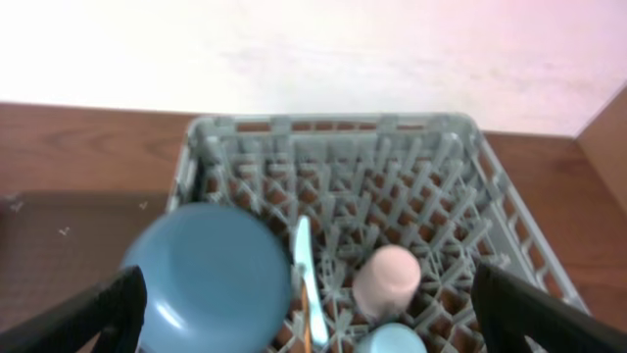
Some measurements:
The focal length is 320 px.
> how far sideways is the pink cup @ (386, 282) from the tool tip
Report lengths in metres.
Should be 0.084 metres to the right.
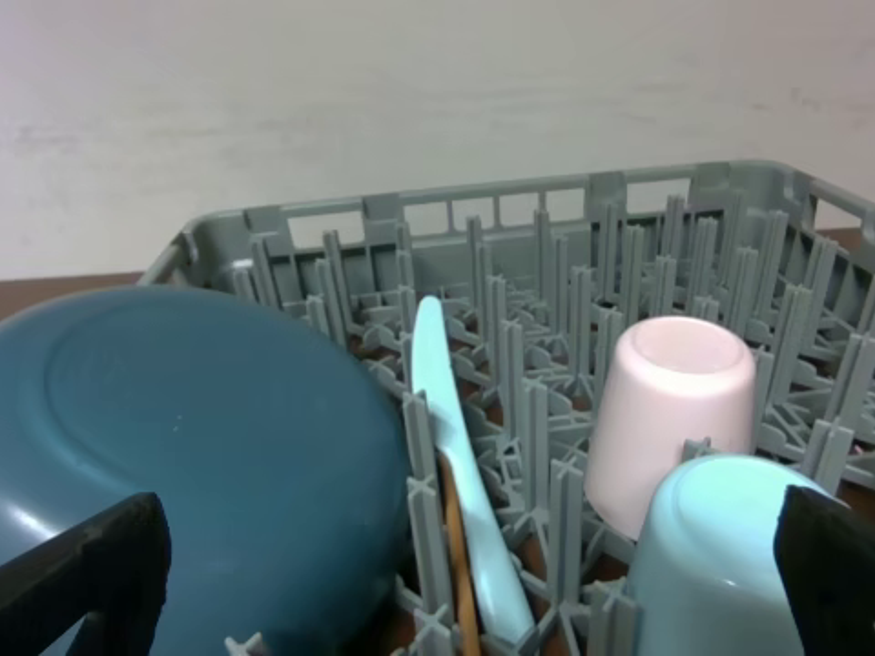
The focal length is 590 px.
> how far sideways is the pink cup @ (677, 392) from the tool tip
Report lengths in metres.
Should be 0.078 metres to the right.
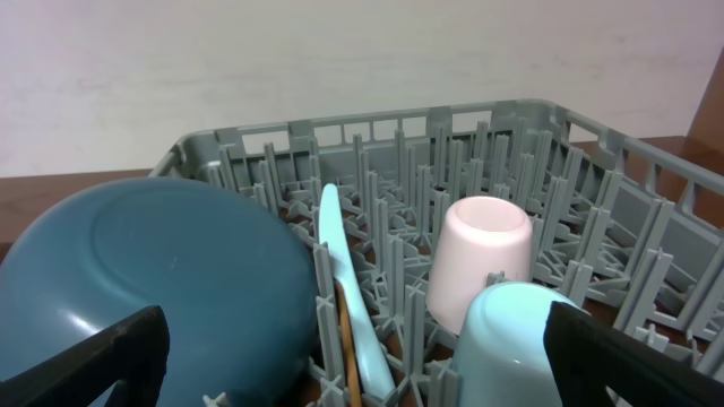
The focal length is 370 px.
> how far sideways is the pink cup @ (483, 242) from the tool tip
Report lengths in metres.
Should be 0.078 metres to the right.
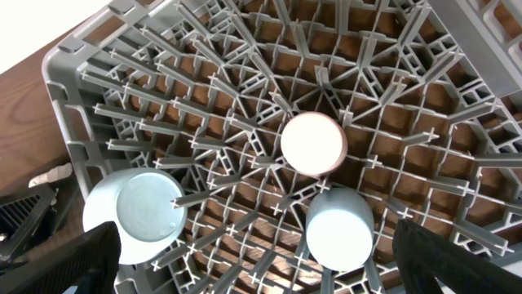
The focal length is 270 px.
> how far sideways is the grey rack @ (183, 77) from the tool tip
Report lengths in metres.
Should be 0.104 metres to the left.
